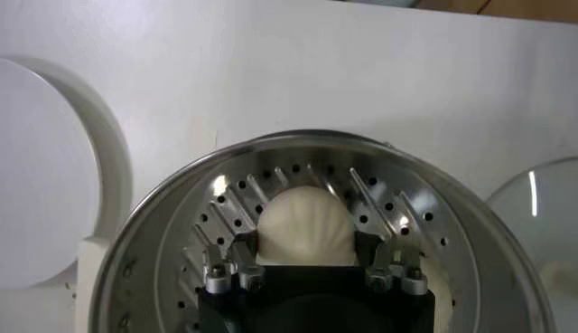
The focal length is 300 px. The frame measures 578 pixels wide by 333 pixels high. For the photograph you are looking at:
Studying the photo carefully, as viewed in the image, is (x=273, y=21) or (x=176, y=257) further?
(x=273, y=21)

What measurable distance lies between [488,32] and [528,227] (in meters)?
0.247

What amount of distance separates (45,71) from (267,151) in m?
0.377

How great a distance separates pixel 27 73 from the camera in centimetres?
38.1

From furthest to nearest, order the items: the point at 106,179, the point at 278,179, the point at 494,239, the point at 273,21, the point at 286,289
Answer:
the point at 106,179 > the point at 273,21 > the point at 278,179 > the point at 494,239 > the point at 286,289

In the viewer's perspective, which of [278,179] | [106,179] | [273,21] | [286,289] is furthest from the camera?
[106,179]

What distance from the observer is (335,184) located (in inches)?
9.46

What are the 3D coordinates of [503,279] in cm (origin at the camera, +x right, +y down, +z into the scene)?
(14.1, 7.3, 19.8)

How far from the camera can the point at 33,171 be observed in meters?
0.419

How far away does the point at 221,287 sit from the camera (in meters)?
0.144

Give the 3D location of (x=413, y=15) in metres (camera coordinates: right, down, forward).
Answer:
(0.147, -0.187, 0.361)

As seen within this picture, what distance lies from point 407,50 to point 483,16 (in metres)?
0.096

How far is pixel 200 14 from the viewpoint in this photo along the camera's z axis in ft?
1.231

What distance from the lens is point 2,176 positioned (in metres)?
0.428

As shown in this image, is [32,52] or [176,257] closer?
[176,257]

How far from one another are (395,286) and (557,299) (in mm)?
367

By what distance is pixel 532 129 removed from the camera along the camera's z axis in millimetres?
366

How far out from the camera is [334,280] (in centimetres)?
15.8

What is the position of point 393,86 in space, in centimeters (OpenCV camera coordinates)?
(12.6, -10.4, 37.2)

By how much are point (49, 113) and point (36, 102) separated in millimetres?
21

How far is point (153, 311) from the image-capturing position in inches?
9.96

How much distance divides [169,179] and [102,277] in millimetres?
74
